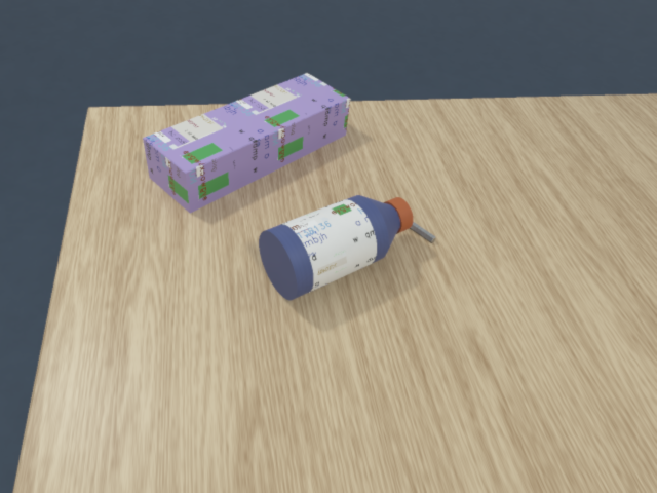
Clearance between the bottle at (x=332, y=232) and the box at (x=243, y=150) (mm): 92
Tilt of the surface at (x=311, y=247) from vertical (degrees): 57
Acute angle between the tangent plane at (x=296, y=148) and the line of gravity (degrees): 0
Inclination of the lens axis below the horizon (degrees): 44
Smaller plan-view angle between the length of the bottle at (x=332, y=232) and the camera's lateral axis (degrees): 34
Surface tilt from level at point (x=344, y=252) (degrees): 60
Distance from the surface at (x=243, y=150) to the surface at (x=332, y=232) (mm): 143
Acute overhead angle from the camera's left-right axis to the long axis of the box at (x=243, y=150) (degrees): 45
